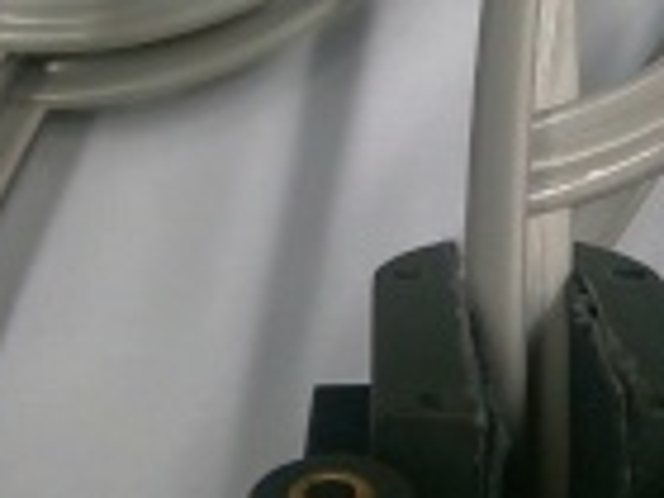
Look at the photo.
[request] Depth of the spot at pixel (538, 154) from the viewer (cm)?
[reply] Approx. 9.8 centimeters.
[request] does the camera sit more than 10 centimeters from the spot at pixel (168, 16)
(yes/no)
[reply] Yes.
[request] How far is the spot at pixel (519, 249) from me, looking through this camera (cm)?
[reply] Approx. 9.6 centimeters.
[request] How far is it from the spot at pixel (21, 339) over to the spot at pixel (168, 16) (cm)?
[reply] Approx. 5.9 centimeters.
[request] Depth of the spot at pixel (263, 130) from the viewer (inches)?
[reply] Approx. 7.0 inches.
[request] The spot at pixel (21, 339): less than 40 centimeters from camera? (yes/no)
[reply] Yes.
